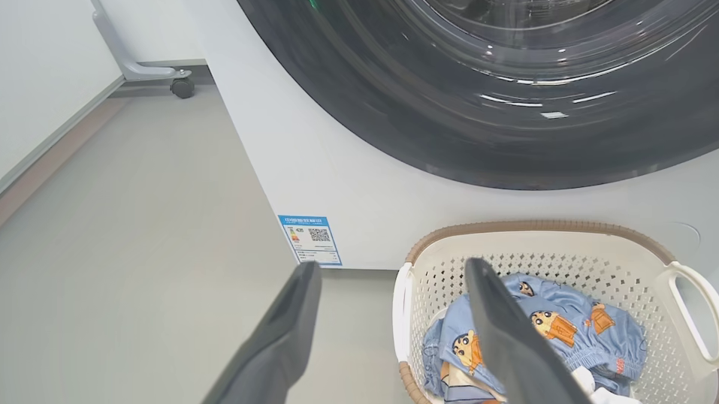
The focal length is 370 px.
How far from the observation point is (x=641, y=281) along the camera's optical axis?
0.37 m

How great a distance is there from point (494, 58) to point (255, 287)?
43.3 cm

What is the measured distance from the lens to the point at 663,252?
1.135 ft

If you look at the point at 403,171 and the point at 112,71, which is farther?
the point at 112,71

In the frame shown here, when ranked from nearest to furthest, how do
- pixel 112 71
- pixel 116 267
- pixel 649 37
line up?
pixel 649 37 → pixel 116 267 → pixel 112 71

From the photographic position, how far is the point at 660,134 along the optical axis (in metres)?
0.28

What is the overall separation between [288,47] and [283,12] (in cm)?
2.4

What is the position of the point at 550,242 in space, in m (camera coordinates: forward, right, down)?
(0.406, 0.219, 0.046)

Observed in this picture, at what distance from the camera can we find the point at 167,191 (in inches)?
28.89

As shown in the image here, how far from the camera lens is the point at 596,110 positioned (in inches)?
11.09

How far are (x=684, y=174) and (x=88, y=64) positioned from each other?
119.1 centimetres

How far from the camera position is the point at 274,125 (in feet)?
1.25

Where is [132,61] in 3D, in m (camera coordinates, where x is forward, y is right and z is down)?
(1.030, -0.597, -0.371)

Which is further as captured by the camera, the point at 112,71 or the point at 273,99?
the point at 112,71

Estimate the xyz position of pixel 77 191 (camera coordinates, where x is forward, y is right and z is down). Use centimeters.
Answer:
(76.0, -55.9, -2.1)

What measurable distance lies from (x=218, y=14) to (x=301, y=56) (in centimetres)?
8.0

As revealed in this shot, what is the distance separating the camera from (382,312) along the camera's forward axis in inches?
19.29

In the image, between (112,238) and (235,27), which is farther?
(112,238)

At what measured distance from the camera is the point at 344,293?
0.51m

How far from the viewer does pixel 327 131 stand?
374mm

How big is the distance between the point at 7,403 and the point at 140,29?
0.86 meters

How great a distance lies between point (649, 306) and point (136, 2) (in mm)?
1166

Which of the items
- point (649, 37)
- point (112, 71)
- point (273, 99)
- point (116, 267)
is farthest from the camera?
point (112, 71)
